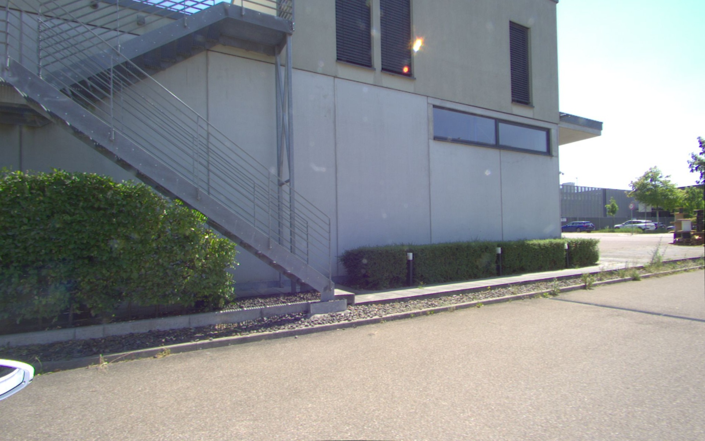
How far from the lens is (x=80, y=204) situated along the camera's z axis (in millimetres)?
4389

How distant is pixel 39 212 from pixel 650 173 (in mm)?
49278

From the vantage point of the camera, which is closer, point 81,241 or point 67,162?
point 81,241

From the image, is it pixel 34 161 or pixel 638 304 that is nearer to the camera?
pixel 34 161

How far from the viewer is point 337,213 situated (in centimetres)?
867

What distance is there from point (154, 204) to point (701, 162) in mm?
41181

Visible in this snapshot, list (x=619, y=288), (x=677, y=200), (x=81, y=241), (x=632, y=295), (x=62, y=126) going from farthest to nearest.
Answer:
(x=677, y=200), (x=619, y=288), (x=632, y=295), (x=62, y=126), (x=81, y=241)

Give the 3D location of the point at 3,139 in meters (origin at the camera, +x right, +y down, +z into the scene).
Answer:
(-5.68, -1.36, 5.85)

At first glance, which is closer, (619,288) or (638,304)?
(638,304)

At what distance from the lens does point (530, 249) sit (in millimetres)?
10013

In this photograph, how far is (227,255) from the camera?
5.33m

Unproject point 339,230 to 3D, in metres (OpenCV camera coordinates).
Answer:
(-0.32, 0.08, 8.70)

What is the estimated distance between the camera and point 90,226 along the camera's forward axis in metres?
4.47

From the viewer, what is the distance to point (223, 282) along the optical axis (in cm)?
530

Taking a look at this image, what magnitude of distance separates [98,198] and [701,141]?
133ft

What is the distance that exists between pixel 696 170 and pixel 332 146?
3607 cm

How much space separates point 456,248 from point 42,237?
763cm

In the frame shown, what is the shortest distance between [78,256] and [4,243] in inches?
27.0

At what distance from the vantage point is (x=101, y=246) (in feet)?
14.9

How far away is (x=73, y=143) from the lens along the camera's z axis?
6.29 meters

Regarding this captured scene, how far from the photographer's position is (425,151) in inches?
392

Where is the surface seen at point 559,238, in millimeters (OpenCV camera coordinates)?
(7173, 387, 12555)

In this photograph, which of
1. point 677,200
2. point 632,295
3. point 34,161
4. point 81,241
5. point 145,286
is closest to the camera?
point 81,241
